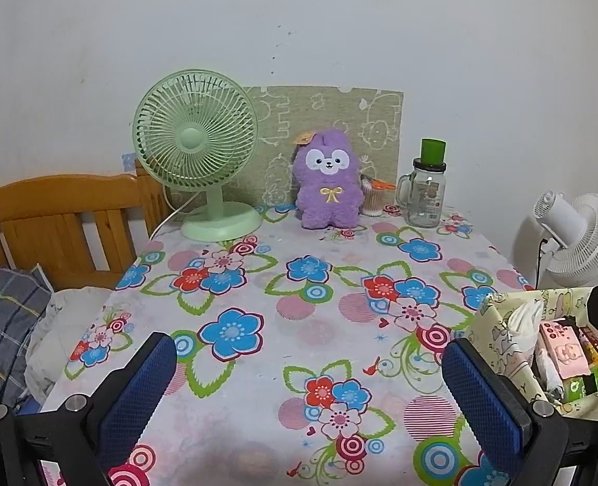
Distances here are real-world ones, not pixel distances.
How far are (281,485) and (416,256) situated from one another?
444 mm

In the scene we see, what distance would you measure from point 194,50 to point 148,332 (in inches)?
23.26

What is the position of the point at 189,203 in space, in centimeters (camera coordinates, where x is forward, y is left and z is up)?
(76.7, 27.4, 9.9)

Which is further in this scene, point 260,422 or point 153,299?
point 153,299

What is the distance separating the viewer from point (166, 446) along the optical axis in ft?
0.789

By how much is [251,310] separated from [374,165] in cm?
48.7

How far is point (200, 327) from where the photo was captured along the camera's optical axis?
0.394 m

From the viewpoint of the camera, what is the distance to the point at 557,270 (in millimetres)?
668

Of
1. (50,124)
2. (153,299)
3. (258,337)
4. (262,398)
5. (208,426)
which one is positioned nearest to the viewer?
(208,426)

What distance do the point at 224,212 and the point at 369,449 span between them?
552 millimetres

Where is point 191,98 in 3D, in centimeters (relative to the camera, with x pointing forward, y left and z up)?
(45.1, 17.2, 22.9)

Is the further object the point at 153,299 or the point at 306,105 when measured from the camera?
the point at 306,105

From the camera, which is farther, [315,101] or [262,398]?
[315,101]

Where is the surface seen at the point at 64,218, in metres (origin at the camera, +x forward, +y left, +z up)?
(0.723, 0.660, 0.070)

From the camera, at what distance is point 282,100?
667 mm

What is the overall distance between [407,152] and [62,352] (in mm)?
857

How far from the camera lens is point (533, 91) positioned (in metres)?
0.631

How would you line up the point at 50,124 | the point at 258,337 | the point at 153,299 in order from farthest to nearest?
the point at 50,124 → the point at 153,299 → the point at 258,337

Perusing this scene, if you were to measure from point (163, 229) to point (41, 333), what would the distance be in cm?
42.1

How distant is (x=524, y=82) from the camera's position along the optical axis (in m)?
0.621

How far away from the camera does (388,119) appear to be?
69.1 centimetres

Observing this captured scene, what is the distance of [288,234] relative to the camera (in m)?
0.634

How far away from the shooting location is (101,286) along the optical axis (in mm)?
826
